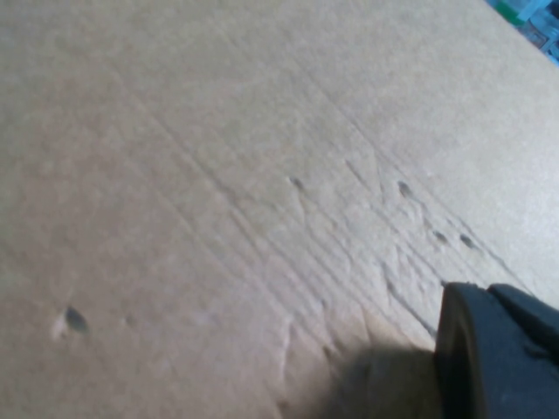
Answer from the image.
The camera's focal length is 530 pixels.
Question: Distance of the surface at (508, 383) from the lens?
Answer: Around 7.5 centimetres.

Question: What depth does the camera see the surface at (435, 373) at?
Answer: Roughly 11.5 centimetres from the viewpoint.

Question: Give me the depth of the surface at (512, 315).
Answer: 10.0 centimetres or so.

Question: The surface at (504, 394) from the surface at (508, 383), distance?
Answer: It's about 0.4 centimetres.

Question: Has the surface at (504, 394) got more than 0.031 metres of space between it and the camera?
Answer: Yes.

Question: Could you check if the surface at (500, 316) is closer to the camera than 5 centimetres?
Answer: No.

